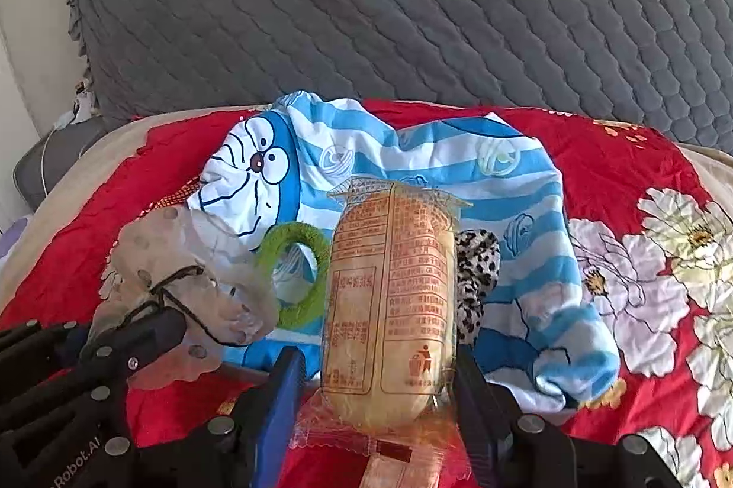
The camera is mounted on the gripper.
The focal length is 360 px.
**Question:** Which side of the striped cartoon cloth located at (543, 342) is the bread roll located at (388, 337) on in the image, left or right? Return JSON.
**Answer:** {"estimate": "left"}

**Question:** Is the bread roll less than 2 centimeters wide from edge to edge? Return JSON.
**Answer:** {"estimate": false}

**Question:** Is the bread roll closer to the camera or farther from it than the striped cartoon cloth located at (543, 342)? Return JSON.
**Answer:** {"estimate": "closer"}

